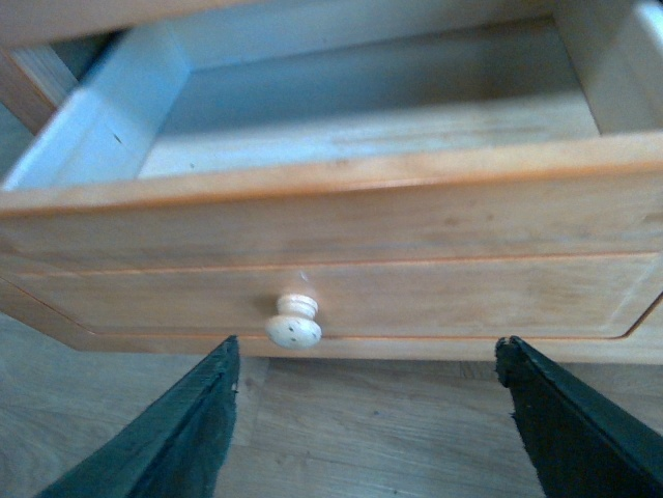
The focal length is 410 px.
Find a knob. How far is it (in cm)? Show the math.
Location: (293, 329)
Endpoints: (293, 294), (293, 349)
Span in pixels = 349 - 294 = 55 px
Actual span ~ 2.3 cm
Distance = focal length * actual span / span in pixels = 410 * 2.3 / 55 = 17.1 cm
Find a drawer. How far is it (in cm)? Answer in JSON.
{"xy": [450, 160], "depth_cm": 12.1}
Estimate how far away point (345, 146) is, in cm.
29.5
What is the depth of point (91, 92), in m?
0.282
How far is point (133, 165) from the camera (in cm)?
32.0
